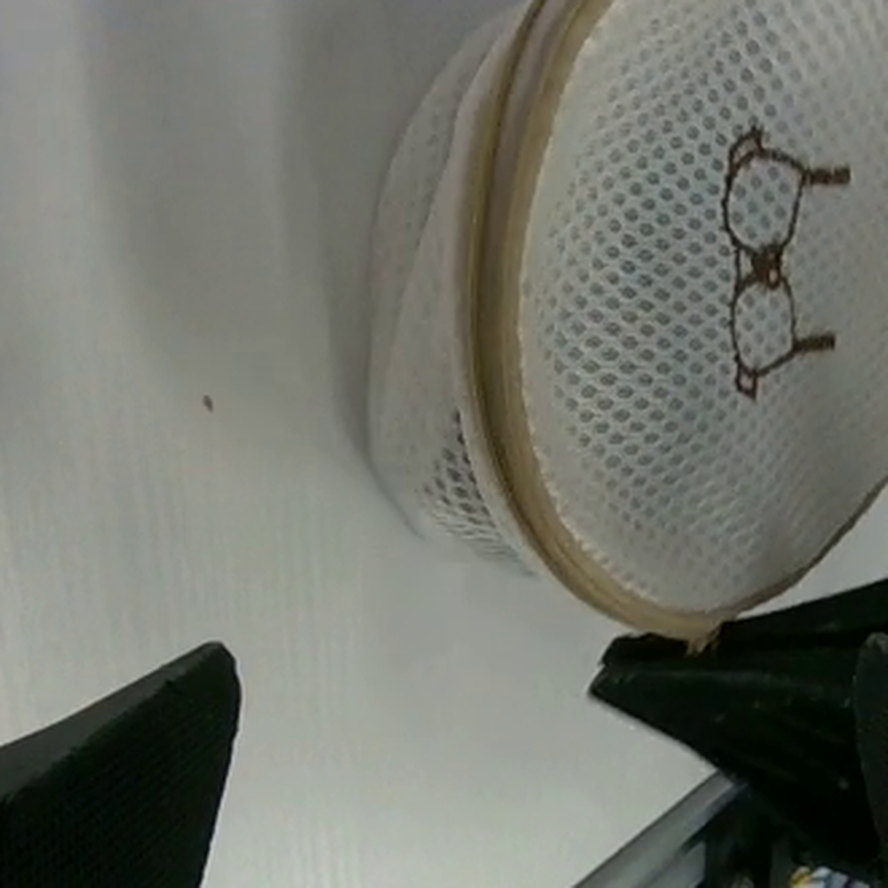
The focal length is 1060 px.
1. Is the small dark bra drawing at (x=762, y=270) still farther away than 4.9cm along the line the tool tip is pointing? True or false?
true
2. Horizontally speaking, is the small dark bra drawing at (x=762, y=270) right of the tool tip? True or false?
true
